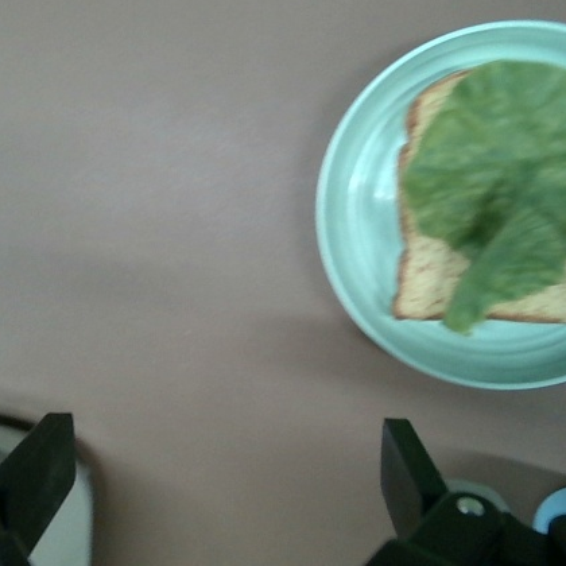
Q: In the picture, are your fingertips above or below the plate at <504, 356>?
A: Below
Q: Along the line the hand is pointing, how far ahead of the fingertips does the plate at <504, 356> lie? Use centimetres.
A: 13.7 cm
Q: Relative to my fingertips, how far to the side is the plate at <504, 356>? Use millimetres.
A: Right: 151 mm
